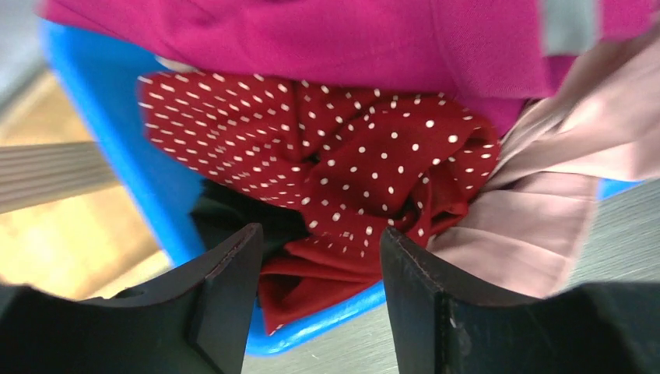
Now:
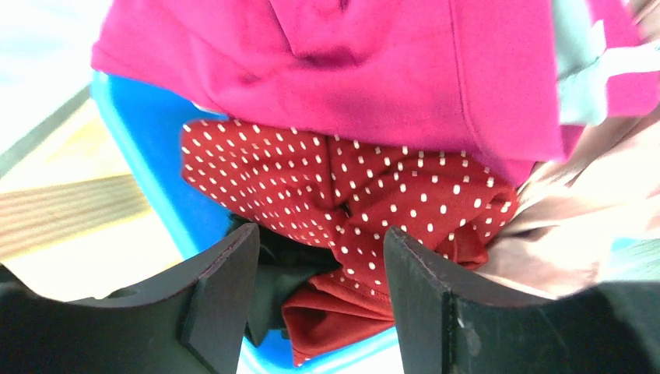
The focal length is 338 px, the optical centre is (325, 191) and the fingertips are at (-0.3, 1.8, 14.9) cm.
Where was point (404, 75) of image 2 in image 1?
out of view
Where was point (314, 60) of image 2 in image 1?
out of view
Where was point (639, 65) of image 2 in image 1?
out of view
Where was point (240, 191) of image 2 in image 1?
[207, 152]
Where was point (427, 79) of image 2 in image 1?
[394, 0]
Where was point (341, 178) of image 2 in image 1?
[309, 126]
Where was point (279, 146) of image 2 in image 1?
[246, 97]
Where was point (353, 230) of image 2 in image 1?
[321, 180]
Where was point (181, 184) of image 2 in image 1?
[146, 146]
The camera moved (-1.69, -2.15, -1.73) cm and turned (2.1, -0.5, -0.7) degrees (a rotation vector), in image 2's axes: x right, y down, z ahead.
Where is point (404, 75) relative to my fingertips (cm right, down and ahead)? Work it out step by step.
Match in image 1: out of view, so can't triangulate
Depth by eye ≈ 16.5 cm
Right of the camera = (x − centre x) × depth ÷ focal length = (404 − 325) × 16.5 ÷ 338 = 3.9 cm
Down from the camera = (y − centre y) × depth ÷ focal length = (75 − 191) × 16.5 ÷ 338 = -5.7 cm
Offset = (right, down, depth) − fingertips = (3.9, -5.7, 16.5) − (-0.3, 1.8, 14.9) = (4.2, -7.5, 1.6) cm
If I closed now, would that point be between the fingertips? no
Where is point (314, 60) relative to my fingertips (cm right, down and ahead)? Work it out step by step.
Match in image 1: out of view, so can't triangulate
Depth by eye ≈ 20.9 cm
Right of the camera = (x − centre x) × depth ÷ focal length = (314 − 325) × 20.9 ÷ 338 = -0.7 cm
Down from the camera = (y − centre y) × depth ÷ focal length = (60 − 191) × 20.9 ÷ 338 = -8.1 cm
Offset = (right, down, depth) − fingertips = (-0.7, -8.1, 20.9) − (-0.3, 1.8, 14.9) = (-0.4, -9.9, 6.0) cm
If I closed now, would that point be between the fingertips? no
